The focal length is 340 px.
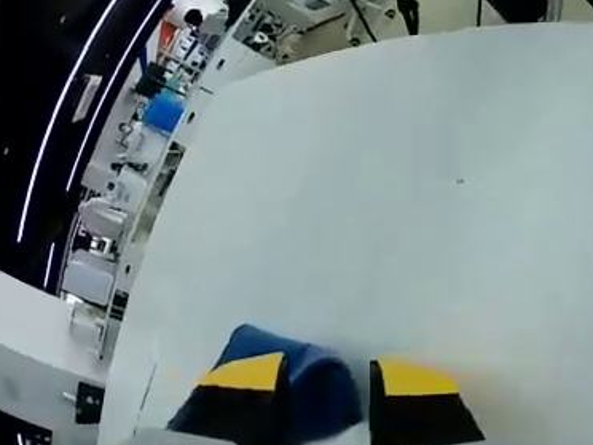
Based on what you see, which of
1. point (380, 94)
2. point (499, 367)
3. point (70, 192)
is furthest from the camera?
point (70, 192)

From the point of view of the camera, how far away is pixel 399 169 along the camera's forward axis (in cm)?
18.2

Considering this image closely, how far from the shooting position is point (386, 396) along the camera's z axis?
0.08m

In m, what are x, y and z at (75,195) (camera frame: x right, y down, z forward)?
(-4.088, -0.427, 5.252)

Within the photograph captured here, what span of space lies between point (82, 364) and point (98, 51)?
4.67m

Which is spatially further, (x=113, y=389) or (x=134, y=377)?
(x=113, y=389)

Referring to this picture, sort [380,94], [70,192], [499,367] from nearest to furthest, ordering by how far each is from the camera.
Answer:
[499,367]
[380,94]
[70,192]

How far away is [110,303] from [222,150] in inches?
87.24

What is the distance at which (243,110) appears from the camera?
1.895ft

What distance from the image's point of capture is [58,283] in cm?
471.1

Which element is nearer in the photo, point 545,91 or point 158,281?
point 545,91

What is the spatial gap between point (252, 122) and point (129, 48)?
6.03 metres

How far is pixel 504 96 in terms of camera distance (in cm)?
13.2

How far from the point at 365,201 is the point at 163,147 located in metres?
2.30

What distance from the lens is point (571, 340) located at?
78 mm

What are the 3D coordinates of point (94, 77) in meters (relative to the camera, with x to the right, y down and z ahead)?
(-3.543, -2.405, 4.673)

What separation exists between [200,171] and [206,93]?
1.60m

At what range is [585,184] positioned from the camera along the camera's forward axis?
0.09m

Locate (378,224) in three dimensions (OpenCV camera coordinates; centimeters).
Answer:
(4.5, 0.1, 18.2)

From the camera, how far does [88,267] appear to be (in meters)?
2.12

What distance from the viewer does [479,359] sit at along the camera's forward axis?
0.346 ft

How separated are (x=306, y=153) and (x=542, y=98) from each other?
20.4 cm

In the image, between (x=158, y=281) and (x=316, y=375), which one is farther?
(x=158, y=281)
